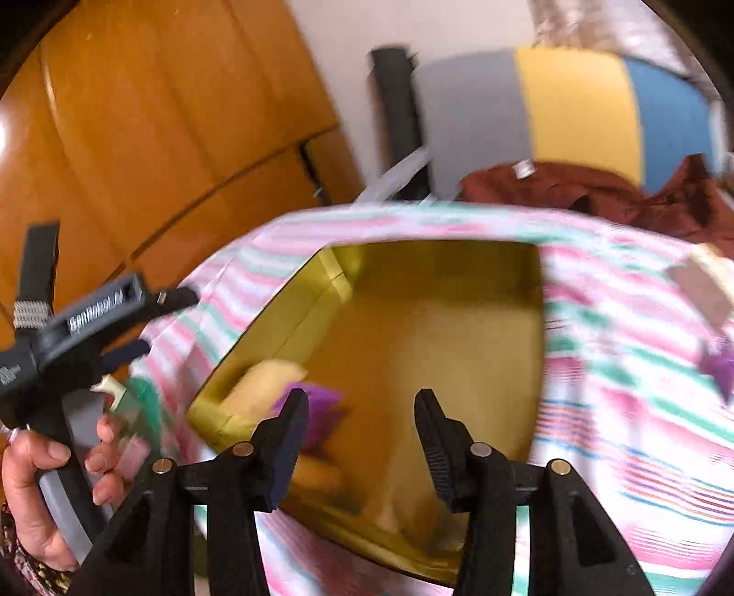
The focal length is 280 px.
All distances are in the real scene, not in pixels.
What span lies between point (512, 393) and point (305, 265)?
0.887 ft

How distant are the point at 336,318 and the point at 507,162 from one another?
788mm

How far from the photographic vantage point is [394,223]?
0.444 metres

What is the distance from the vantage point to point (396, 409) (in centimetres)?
21.9

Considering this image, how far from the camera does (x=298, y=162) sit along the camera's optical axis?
1007 millimetres

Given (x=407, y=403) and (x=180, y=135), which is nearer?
(x=407, y=403)

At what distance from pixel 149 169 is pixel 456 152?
0.966 metres

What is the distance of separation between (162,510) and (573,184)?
90.5 centimetres

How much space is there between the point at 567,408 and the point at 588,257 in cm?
20.1

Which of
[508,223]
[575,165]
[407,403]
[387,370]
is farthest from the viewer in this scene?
[575,165]

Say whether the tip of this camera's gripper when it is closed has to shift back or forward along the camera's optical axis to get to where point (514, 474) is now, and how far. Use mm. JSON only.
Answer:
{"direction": "back", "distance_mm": 69}

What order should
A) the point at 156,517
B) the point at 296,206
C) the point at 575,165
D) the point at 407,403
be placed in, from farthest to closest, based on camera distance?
the point at 296,206 → the point at 575,165 → the point at 407,403 → the point at 156,517

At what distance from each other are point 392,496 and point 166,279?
0.821 metres

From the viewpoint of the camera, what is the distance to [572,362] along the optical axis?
0.575 ft

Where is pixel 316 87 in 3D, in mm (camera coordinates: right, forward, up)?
(-207, 965, 1087)

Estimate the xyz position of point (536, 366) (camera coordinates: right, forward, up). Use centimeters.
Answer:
(14.4, 19.5, -3.8)

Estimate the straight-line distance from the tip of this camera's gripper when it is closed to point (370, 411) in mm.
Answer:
104

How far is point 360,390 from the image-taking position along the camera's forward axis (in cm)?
24.5

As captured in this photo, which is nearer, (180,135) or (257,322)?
(257,322)

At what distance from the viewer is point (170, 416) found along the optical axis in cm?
29.3

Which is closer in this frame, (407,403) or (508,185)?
(407,403)

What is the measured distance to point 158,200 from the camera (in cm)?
60.3

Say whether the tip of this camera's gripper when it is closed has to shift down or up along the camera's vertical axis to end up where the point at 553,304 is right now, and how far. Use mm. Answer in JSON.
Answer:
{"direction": "up", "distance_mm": 51}

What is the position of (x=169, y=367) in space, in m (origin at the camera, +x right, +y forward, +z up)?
(-0.315, 0.384, -0.079)

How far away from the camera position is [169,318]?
534 mm

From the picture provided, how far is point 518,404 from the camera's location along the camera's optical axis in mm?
181

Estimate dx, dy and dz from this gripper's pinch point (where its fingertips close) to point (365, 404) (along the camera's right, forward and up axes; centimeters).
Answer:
(0.3, 10.3, -3.5)
